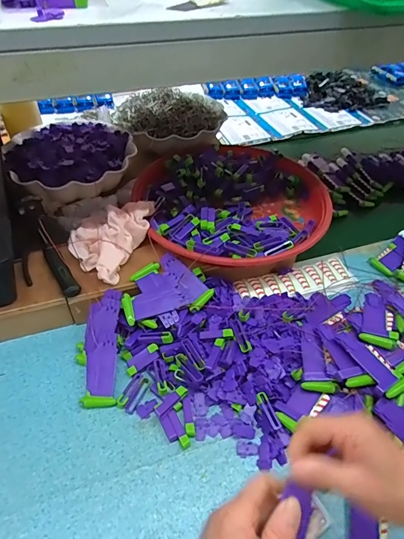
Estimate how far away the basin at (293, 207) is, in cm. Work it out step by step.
Edge pixels: (131, 199), (331, 199)
Actual span: about 33.8 cm
Span in pixels = 331 - 131 = 200 px
Focal length: about 370 px
Depth = focal length * actual span / span in pixels = 370 * 33.8 / 200 = 62.5 cm
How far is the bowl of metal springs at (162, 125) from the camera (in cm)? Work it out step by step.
Edge pixels: (118, 126), (221, 104)
Actual span: about 21.3 cm
Span in pixels = sqrt((221 - 118)^2 + (126 - 104)^2) = 105 px
Depth = focal length * actual span / span in pixels = 370 * 21.3 / 105 = 75.1 cm
